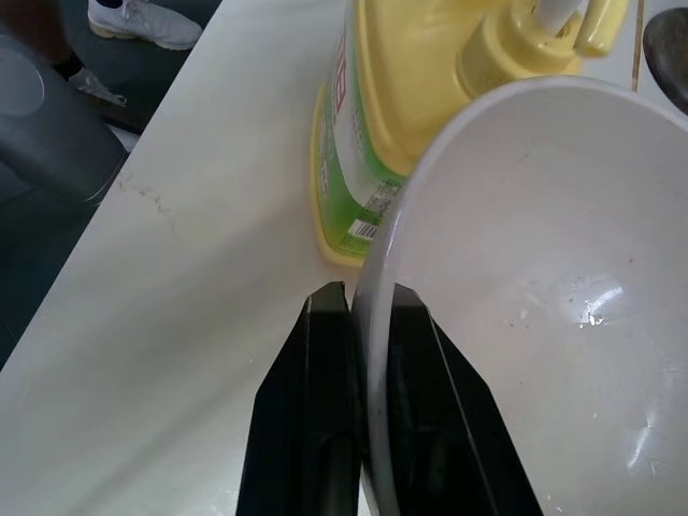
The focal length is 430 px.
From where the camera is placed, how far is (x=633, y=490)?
12.9 cm

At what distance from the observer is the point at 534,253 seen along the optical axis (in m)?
0.136

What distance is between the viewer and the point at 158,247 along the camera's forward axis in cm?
25.3

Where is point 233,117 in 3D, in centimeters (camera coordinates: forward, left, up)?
(29.2, 7.2, 9.7)

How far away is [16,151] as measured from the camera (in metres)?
0.356

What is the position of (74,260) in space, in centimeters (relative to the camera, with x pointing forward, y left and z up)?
(23.8, 14.9, -0.2)

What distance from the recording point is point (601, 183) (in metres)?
0.126

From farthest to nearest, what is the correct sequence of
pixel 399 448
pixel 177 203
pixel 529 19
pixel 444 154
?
pixel 177 203
pixel 529 19
pixel 444 154
pixel 399 448

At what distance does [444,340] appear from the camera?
0.231ft

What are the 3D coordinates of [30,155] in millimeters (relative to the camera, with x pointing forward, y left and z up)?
(365, 268, 89)

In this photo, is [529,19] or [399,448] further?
[529,19]

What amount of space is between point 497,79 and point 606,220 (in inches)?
2.24

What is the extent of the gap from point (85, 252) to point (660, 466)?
0.910ft

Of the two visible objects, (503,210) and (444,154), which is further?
(503,210)

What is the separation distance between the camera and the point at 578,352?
0.139 metres

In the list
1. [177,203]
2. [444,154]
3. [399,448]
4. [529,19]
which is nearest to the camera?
[399,448]

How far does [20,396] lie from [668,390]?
28.2 centimetres

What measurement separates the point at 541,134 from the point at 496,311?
55mm

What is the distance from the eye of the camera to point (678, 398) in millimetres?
135

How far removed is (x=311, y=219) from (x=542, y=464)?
0.193m

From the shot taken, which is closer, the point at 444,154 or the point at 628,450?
the point at 444,154

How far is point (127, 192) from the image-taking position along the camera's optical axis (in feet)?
0.845

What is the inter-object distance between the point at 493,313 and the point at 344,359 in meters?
0.085
